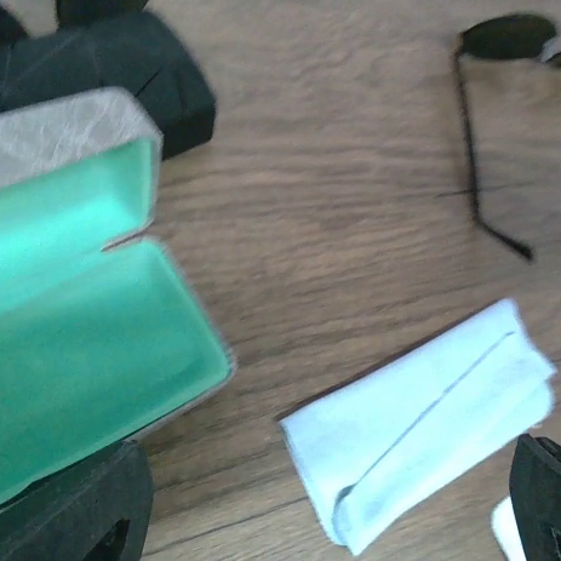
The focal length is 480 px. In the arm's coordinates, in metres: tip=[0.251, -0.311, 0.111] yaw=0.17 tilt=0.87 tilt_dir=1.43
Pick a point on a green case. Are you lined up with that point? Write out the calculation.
Green case: at (76, 339)
Where the gripper would land if lowered vertically: (244, 475)
Offset right in the picture ≈ -0.067 m
Offset up in the picture ≈ 0.048 m
Picture right, in the arm's axes = (cos(yaw), sin(yaw)) = (cos(0.17), sin(0.17)) = (0.986, 0.169)
Picture up, in the arm's axes = (-sin(yaw), cos(yaw)) = (-0.169, 0.986)
Move = offset right × picture right + offset up × picture up = -0.067 × (0.986, 0.169) + 0.048 × (-0.169, 0.986) = (-0.074, 0.036) m
Target = tip + move = (0.251, -0.311) + (-0.074, 0.036) = (0.177, -0.275) m
Distance to move = √((-0.074)² + 0.036²) = 0.082 m
Lined up (within 0.02 m)? 0.082 ≥ 0.02, so no
